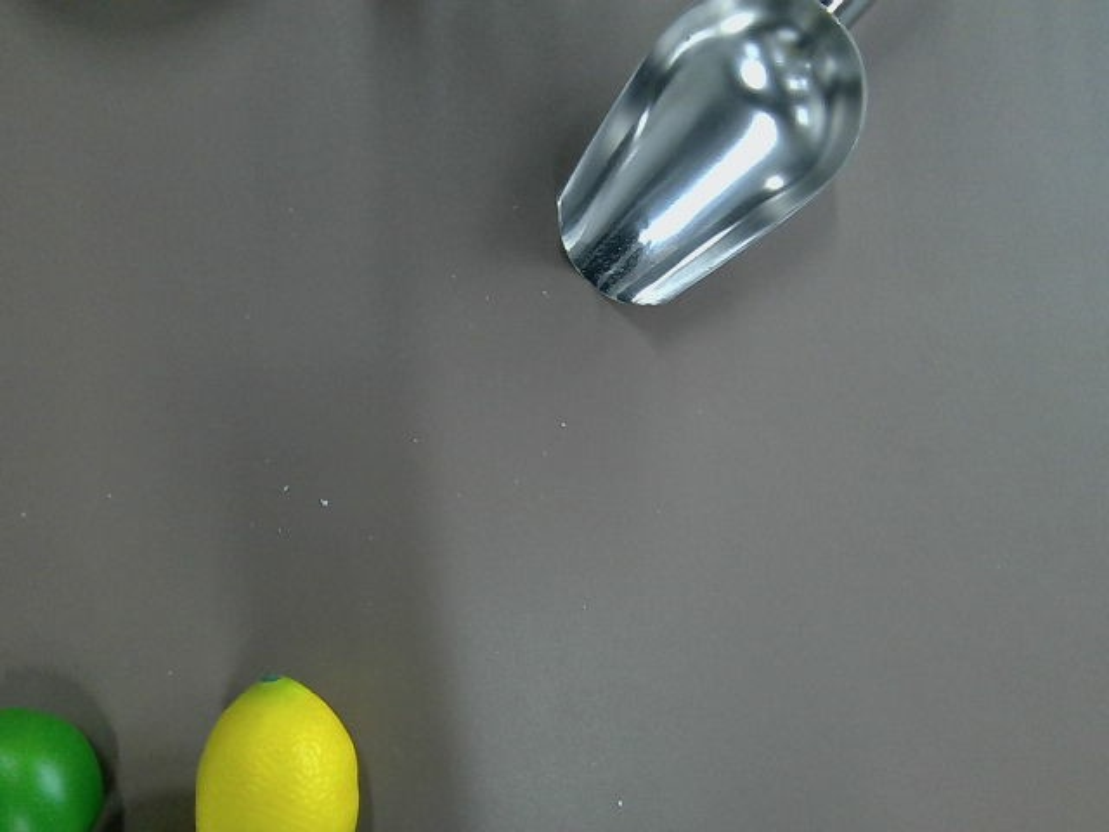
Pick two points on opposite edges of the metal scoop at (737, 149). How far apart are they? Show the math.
Physical size ~ 9.6 cm
Opposite edges: (633, 73), (808, 200)
Apparent size = sqrt((808 - 633)**2 + (200 - 73)**2) = 216 px
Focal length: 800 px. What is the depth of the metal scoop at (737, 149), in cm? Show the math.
Distance from the camera = focal length * physical size / apparent size = 800 * 9.6 / 216 = 35.6 cm
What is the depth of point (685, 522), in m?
0.38
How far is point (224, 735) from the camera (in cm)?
33.0
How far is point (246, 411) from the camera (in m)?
0.38
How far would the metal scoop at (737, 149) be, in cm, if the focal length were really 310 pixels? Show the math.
Distance from the camera = focal length * physical size / apparent size = 310 * 9.6 / 216 = 13.8 cm
